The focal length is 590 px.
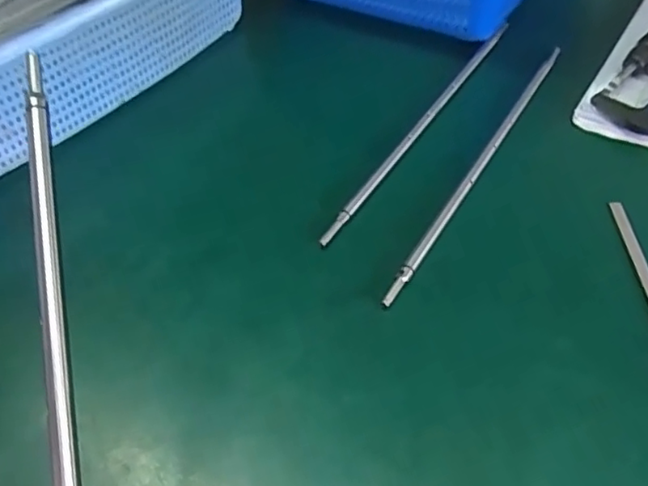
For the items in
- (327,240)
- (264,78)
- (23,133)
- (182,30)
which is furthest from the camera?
(264,78)

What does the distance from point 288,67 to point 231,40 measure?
0.053 metres

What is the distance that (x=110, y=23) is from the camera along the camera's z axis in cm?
37.8

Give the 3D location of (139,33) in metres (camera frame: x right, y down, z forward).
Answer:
(-0.128, -0.144, 0.410)

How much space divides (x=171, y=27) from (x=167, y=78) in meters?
0.042

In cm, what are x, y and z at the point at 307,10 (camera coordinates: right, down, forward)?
(-1.5, -20.7, 53.0)

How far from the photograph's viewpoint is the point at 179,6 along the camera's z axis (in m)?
0.429

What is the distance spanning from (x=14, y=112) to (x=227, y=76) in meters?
0.174

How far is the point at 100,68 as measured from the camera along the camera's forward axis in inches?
15.67

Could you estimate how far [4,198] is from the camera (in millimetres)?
390

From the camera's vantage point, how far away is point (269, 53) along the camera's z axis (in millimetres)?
510

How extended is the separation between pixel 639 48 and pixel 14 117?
1.387ft

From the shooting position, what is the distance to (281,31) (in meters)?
0.522

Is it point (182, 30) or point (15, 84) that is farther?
point (182, 30)

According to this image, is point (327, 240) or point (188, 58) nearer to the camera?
point (327, 240)

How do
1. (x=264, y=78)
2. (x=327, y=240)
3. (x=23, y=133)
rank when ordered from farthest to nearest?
(x=264, y=78)
(x=23, y=133)
(x=327, y=240)

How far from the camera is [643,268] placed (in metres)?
0.310

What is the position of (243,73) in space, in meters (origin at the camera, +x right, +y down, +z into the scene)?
(-0.067, -0.141, 0.492)

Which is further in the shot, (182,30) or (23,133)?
(182,30)

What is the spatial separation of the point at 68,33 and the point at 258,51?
18.4 cm

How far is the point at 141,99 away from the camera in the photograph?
0.446 m

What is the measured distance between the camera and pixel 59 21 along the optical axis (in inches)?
13.72

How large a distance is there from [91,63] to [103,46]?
1.4 centimetres
